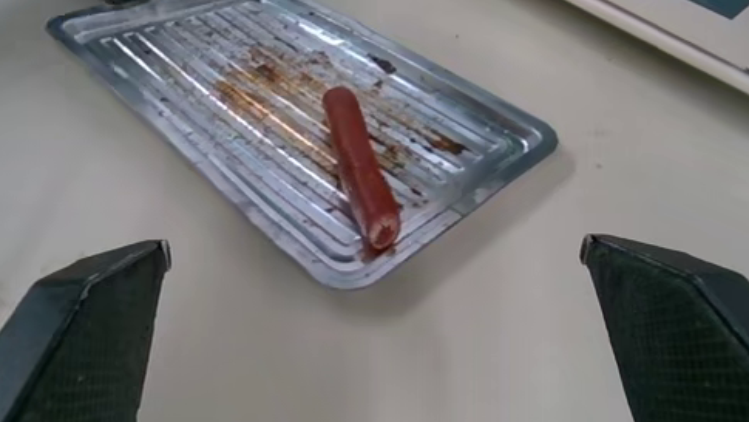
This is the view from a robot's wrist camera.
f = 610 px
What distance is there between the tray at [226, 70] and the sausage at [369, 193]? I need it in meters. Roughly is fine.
About 0.14 m apart.
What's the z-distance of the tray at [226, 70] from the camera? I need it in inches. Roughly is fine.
I'd say 13 in.
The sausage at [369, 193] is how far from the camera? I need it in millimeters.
Roughly 227 mm from the viewpoint.
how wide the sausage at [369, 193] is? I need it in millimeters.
Roughly 16 mm.
